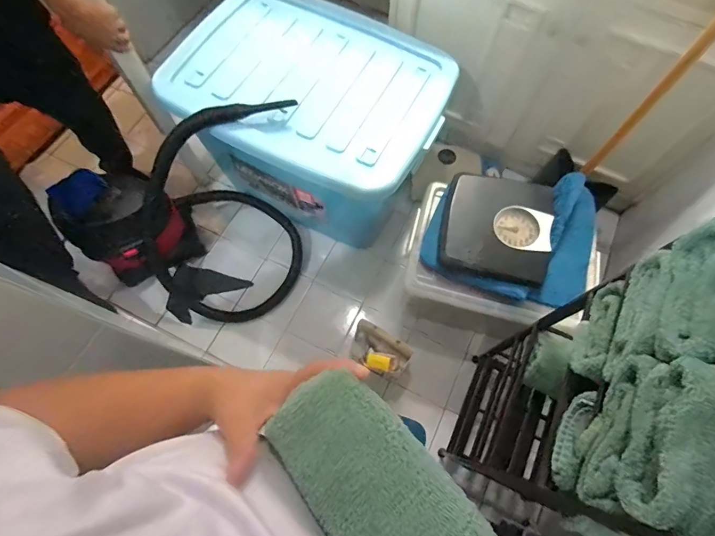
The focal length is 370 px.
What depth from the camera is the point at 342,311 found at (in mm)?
1391

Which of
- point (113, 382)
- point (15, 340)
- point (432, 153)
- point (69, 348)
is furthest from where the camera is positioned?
point (432, 153)

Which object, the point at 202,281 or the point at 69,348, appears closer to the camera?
the point at 69,348

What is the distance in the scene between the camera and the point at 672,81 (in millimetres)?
805

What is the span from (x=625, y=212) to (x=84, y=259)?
1893 millimetres

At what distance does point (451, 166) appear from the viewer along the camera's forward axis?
151.0 centimetres

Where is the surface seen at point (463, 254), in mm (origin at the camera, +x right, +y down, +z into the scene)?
(295, -37, 1024)

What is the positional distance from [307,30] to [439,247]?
75.7 centimetres

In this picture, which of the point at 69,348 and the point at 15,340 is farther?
the point at 69,348

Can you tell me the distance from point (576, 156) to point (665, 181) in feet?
0.96

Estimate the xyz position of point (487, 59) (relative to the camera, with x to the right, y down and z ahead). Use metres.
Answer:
(0.414, -0.658, 1.179)

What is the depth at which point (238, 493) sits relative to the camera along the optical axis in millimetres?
230

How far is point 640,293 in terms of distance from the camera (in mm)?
446

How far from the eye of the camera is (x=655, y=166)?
1201 mm

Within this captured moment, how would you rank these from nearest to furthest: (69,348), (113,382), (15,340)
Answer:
(113,382) → (15,340) → (69,348)

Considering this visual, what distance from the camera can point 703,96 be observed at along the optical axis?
3.286ft

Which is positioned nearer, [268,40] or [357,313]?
[268,40]

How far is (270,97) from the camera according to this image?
108.4 centimetres

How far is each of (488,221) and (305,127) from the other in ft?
1.88

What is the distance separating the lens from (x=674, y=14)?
33.66 inches

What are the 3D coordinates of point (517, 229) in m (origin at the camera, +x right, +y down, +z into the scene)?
(0.456, -0.108, 1.041)

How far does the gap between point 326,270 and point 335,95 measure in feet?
1.97

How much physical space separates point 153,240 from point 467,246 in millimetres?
998
